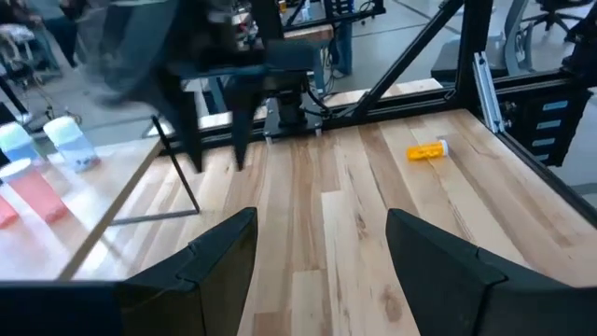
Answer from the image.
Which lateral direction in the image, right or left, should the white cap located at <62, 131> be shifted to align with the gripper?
right
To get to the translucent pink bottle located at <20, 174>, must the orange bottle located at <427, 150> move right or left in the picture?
left
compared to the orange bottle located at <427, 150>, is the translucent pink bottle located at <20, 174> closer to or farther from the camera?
closer
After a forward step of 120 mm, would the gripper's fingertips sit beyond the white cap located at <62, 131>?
nope
